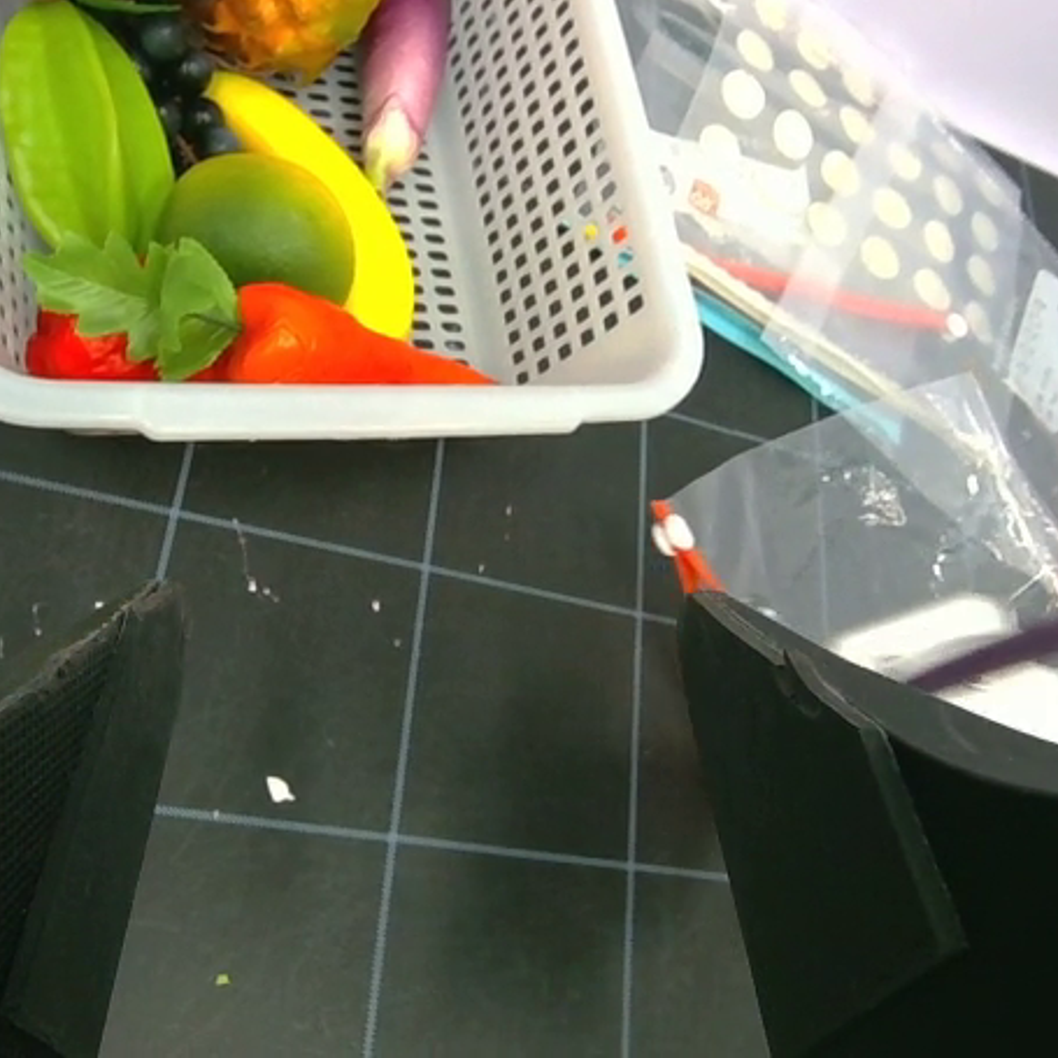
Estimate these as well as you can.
> Is the green-yellow round fruit at (268,219) narrow enough for the jaws at an opening of 0.12 m? Reply YES or NO.
YES.
> To get to the white slotted basket at (526,180) in this view, which way must the green-yellow round fruit at (268,219) slide, left or right?
Right.
> Tell me: right or left, which way does the banana have to move to be centred across the width of the photo?
Right.
